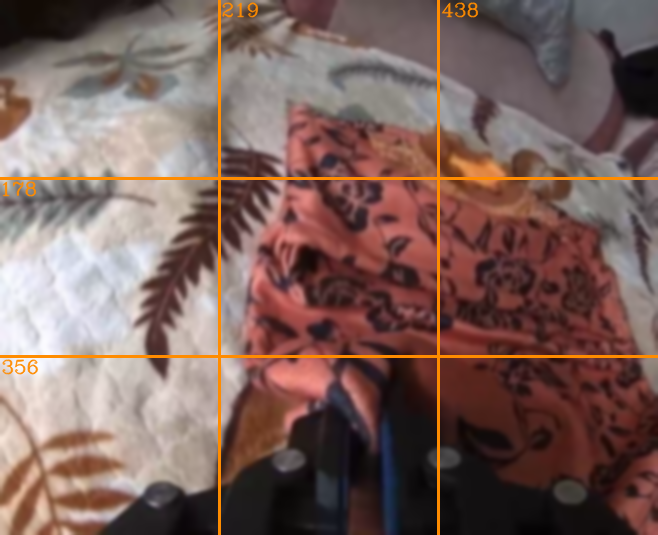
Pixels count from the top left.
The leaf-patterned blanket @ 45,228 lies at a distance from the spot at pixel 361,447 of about 25.8 centimetres.
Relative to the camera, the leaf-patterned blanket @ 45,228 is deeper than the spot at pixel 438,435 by 14.4 centimetres.
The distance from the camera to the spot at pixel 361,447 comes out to 10.2 centimetres.
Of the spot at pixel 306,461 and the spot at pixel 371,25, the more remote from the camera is the spot at pixel 371,25.
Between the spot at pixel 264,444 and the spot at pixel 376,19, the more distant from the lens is the spot at pixel 376,19.
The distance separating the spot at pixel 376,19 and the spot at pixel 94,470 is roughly 69.5 centimetres.
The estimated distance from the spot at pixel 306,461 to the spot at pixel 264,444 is 15.7 centimetres.
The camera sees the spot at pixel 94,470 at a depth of 17.9 centimetres.
